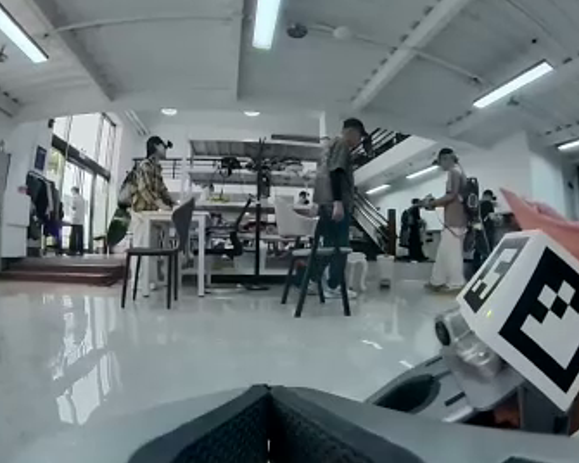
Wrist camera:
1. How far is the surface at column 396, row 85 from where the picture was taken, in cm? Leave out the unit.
360
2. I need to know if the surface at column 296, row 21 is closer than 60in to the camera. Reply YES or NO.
NO
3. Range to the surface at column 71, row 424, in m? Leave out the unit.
0.39
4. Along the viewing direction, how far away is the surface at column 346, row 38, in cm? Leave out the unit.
243
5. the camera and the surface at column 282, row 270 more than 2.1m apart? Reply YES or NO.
YES
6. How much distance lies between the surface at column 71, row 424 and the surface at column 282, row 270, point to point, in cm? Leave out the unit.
303
